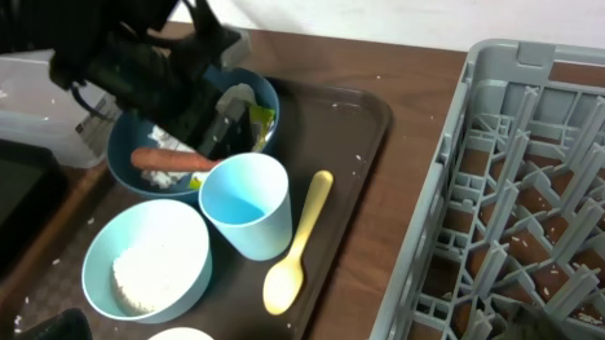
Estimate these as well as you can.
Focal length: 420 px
Tell me the width of the light blue cup located at [243, 193] in the real world.
A. 9.5 centimeters
B. 19.1 centimeters
C. 13.5 centimeters
Answer:
A.
Work out how far the spoon located at [286, 274] is from the bowl located at [159, 223].
A. 6.5 centimeters
B. 13.5 centimeters
Answer:
B.
Report the depth value at the sausage.
A. 269.7 centimeters
B. 46.8 centimeters
C. 150.4 centimeters
D. 83.9 centimeters
Answer:
B.
What depth does the camera see the spoon at?
A. 38.4 centimeters
B. 63.7 centimeters
Answer:
A.
